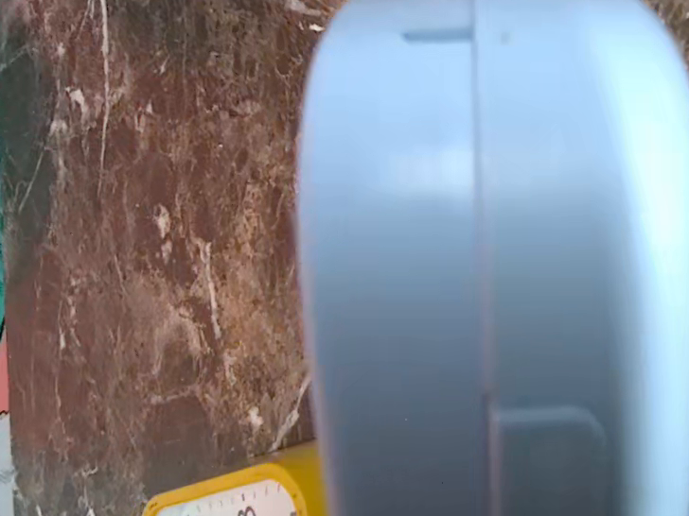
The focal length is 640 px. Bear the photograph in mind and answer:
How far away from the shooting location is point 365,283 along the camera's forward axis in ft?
0.20

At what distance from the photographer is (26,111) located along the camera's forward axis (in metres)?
0.46

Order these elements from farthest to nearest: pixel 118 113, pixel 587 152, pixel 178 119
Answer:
pixel 118 113 > pixel 178 119 > pixel 587 152

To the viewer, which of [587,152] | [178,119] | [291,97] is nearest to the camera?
[587,152]

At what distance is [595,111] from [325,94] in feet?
0.09

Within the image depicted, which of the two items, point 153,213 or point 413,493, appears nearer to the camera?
point 413,493

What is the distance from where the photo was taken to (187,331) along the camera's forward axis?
0.34 meters

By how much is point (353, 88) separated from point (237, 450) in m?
0.28

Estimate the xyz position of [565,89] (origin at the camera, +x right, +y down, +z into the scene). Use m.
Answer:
(0.021, -0.015, 0.057)

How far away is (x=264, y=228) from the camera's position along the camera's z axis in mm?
305

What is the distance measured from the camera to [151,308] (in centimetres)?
36.6

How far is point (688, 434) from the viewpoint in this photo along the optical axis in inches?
2.33

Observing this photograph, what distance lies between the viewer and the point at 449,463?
63 millimetres

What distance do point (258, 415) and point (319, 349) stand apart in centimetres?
25.3

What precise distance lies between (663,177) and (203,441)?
308 mm

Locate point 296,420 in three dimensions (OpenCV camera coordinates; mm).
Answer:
(-16, 63, 291)

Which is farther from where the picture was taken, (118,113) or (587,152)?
(118,113)

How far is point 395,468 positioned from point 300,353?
227mm

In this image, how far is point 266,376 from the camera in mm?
305

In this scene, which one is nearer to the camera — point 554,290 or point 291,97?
point 554,290

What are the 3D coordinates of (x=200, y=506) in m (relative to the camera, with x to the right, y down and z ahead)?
(-0.052, 0.090, 0.287)

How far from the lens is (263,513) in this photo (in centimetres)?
26.1
